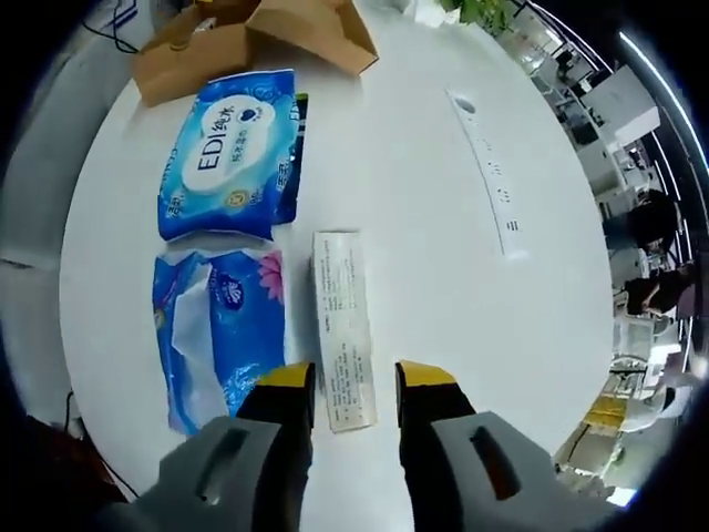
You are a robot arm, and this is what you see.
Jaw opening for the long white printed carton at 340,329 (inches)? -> Something like 1.1 inches.
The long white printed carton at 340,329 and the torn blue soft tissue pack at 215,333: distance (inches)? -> ~2.7 inches
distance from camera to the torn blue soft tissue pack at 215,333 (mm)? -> It's about 103 millimeters away.
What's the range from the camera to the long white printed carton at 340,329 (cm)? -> 11.9 centimeters, roughly.
